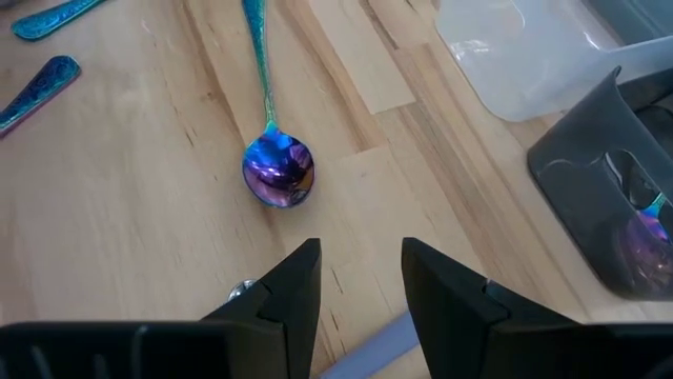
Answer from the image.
Prompt: If the photo is revealed on screen with an upward wipe, which of the iridescent purple-bowled spoon at (279, 170) or the teal spoon at (40, 24) shows up first?
Response: the iridescent purple-bowled spoon

Prompt: If someone said the teal spoon at (40, 24) is to the right of the iridescent purple-bowled spoon at (279, 170) in this photo, would they be right?
Response: no

Prompt: If the teal spoon at (40, 24) and the iridescent purple-bowled spoon at (279, 170) were packed into a tray keeping their left-to-right order from the photo, which end would the iridescent purple-bowled spoon at (279, 170) go in, right or left?
Response: right

